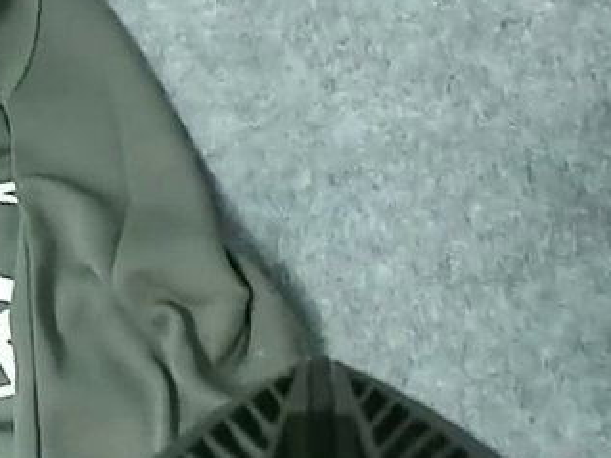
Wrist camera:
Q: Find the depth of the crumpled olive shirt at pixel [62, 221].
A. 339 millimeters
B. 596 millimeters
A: A
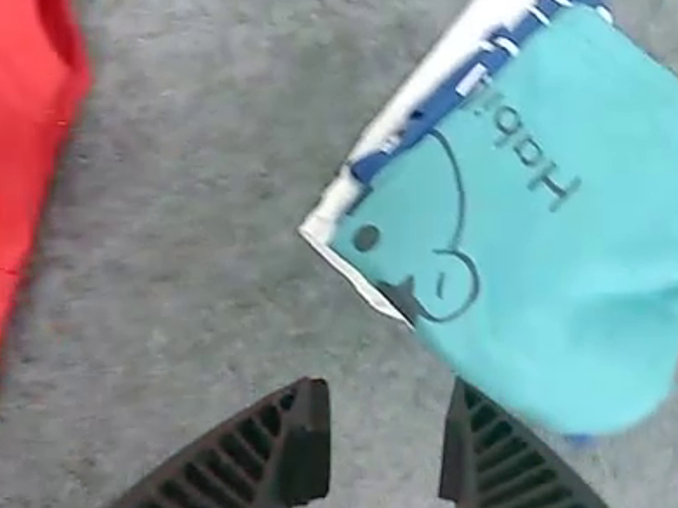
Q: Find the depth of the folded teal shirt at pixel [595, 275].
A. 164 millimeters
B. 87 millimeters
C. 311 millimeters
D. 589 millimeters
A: C
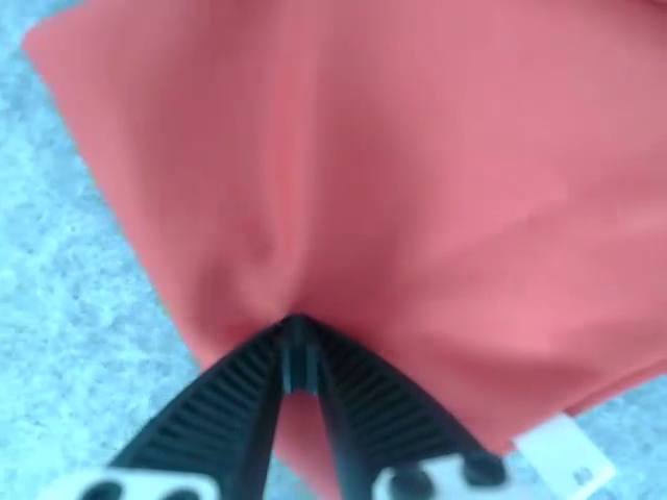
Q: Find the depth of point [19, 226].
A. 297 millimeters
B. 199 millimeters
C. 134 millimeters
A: C
